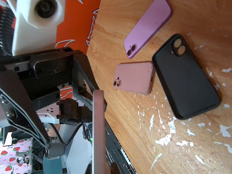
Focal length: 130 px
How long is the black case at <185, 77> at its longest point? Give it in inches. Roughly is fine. Maybe 6 in.
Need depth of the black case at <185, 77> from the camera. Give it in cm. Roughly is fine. Estimated at 24 cm.
